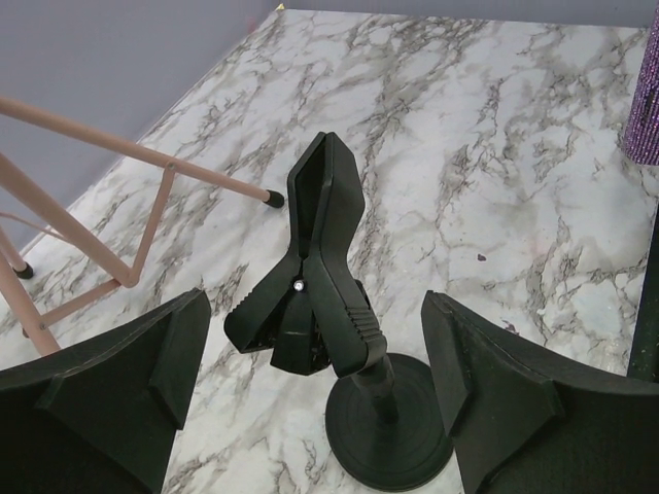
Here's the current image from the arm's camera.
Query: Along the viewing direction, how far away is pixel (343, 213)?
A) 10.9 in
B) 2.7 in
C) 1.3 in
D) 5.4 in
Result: D
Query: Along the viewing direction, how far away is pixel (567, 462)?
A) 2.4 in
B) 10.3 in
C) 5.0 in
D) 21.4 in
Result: A
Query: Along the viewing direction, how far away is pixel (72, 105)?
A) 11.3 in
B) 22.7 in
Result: B
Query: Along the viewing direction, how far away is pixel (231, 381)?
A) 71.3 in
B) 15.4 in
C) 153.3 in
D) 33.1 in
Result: B
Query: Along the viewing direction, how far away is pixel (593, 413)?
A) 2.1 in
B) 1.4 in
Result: A
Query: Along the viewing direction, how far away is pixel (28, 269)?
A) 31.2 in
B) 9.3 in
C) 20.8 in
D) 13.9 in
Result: C
